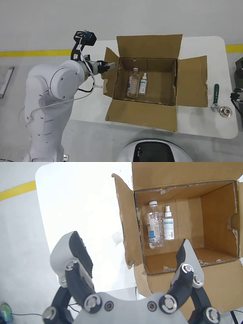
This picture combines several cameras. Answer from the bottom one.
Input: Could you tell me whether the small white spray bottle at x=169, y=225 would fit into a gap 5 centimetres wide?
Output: Yes.
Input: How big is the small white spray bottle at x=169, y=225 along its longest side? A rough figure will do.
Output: Approx. 14 centimetres.
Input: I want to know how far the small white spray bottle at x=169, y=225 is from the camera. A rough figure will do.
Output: Approx. 39 centimetres.
